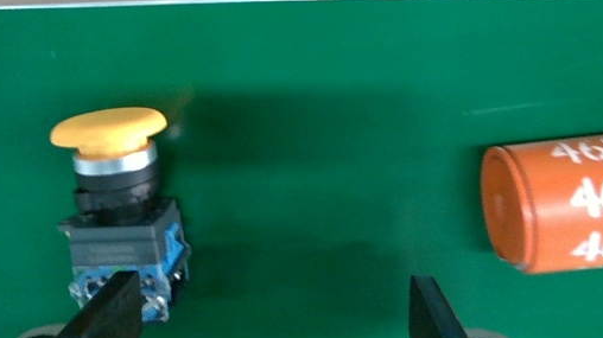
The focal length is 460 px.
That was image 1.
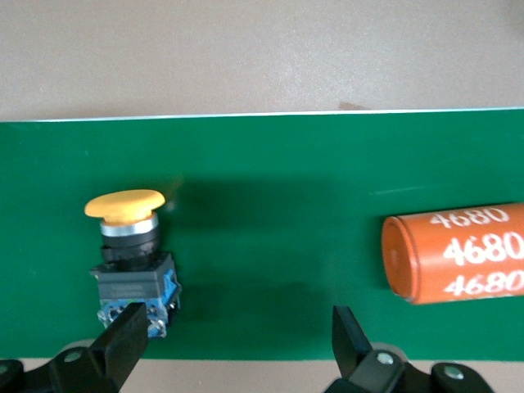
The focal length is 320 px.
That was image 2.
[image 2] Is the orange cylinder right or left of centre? right
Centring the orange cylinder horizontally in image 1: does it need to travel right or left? left
